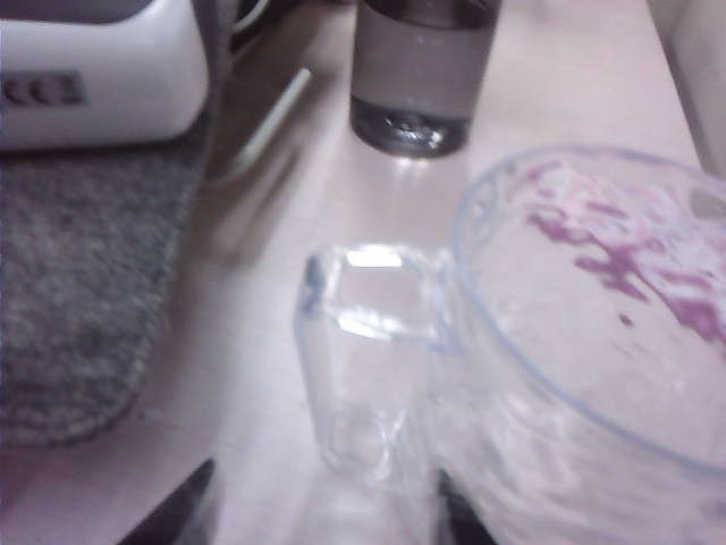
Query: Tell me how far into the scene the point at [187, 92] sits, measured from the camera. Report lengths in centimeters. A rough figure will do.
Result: 14
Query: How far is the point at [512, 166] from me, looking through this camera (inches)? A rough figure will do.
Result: 11
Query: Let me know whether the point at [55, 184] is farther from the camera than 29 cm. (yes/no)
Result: No
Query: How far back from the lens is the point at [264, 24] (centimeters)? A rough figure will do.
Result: 23
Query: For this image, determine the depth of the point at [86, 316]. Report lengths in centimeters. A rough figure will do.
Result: 11
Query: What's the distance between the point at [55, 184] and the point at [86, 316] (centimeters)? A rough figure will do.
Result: 4
